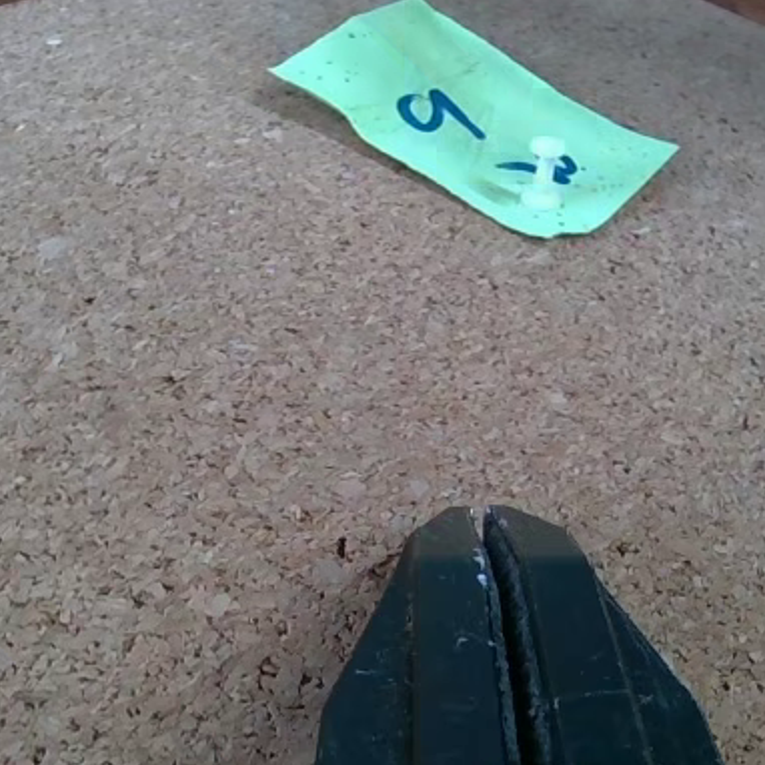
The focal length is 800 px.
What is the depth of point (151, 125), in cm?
15.8
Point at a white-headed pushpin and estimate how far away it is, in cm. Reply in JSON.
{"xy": [543, 175], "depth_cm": 16.4}
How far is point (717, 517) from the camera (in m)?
0.119
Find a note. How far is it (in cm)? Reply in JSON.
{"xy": [475, 115], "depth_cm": 17.4}
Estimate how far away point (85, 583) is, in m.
0.098
